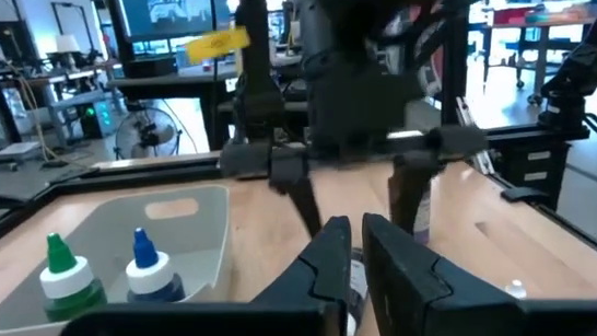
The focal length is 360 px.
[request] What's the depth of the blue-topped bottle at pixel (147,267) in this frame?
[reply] 23.5 centimetres
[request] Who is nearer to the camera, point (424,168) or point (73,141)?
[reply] Point (424,168)
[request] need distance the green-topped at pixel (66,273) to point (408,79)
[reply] 24.8 centimetres
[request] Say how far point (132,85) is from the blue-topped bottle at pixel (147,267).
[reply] 99.5 centimetres
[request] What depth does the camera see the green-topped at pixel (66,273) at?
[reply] 23.9 centimetres
